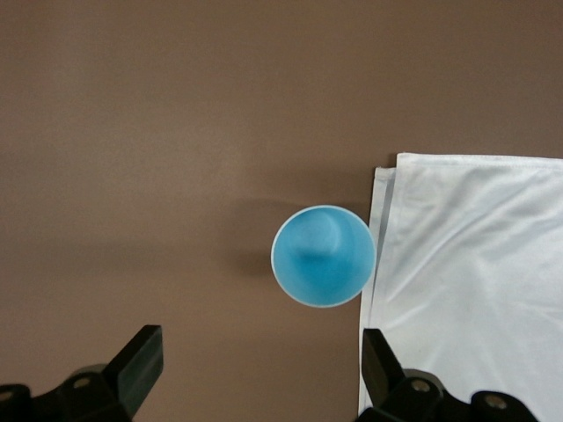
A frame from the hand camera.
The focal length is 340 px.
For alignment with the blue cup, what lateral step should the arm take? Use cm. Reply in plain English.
4.8 centimetres to the right to line up with the blue cup.
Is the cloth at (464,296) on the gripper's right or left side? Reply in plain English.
Looks like right.
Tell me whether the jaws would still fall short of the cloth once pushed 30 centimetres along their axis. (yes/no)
No.
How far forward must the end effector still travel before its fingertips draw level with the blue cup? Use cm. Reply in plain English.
16.9 centimetres from the fingertips.
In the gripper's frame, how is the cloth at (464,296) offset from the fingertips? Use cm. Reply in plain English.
In the gripper's frame, the offset from the fingertips to the cloth at (464,296) is 18.9 centimetres to the right, 3.5 centimetres down and 17.2 centimetres forward.
